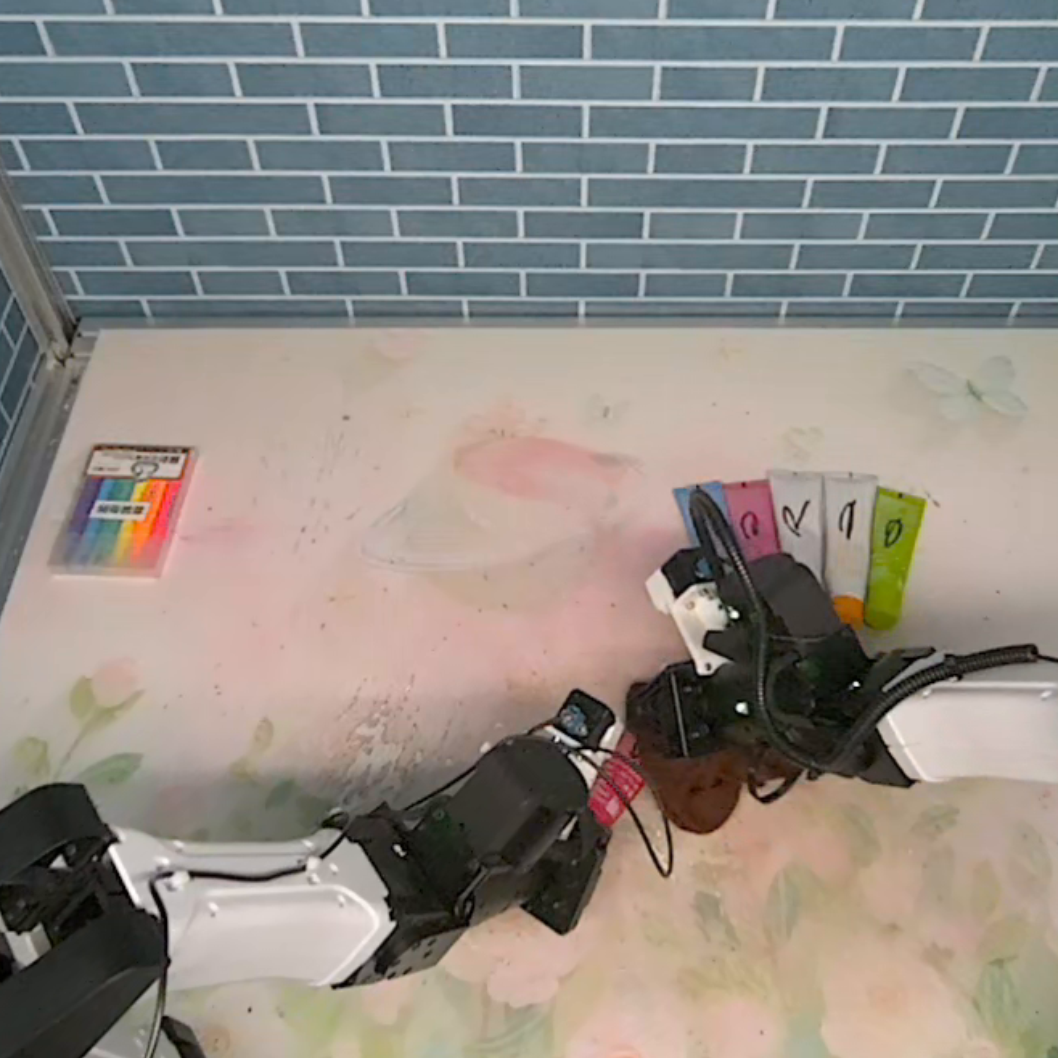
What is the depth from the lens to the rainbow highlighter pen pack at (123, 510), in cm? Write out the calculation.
Opposite edges: (105, 574), (141, 446)
Actual span ≈ 12.7 cm
Span in the image = √((141 − 105)² + (574 − 446)²) = 133 px
Focal length ≈ 1180 px
Depth = focal length × actual span / span in the image = 1180 × 12.7 / 133 = 112.7 cm
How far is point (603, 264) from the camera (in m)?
1.218
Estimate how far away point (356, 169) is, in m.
1.119
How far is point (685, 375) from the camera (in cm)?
120.1
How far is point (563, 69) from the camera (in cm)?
103.7
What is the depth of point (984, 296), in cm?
125.6
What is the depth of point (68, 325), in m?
1.249
